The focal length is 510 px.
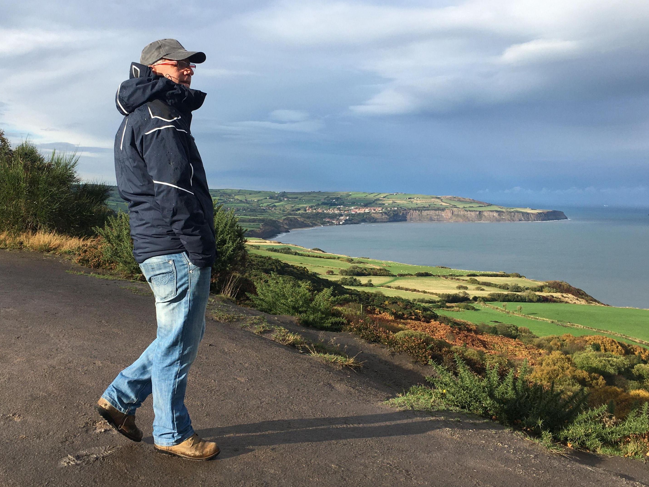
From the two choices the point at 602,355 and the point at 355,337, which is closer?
the point at 355,337

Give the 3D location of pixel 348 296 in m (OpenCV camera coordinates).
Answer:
(0.70, 1.60, 15.22)

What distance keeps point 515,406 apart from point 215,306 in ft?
16.7

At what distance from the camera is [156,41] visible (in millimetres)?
3137

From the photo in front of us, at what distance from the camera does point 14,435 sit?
329 cm

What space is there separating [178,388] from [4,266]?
8546mm

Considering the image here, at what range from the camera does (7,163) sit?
13820 millimetres

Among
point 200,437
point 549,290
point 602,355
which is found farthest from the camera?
point 549,290

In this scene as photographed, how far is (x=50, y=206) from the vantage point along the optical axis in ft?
44.1

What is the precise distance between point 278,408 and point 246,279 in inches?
339

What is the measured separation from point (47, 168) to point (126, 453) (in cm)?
1357

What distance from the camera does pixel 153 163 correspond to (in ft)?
9.09

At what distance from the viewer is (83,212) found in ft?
50.9

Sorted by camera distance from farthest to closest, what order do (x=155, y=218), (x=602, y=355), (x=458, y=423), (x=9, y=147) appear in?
(x=9, y=147) → (x=602, y=355) → (x=458, y=423) → (x=155, y=218)

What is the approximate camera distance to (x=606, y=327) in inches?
1329

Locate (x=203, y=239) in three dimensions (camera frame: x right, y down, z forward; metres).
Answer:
(-0.68, -0.02, 2.82)

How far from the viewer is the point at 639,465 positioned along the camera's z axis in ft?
14.6

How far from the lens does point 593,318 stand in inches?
1444

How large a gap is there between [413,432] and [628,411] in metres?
4.80

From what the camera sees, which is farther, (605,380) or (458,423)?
(605,380)

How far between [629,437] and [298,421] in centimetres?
330

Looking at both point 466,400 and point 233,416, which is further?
point 466,400

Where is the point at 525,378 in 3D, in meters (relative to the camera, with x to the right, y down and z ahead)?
(2.29, 1.54, 5.84)
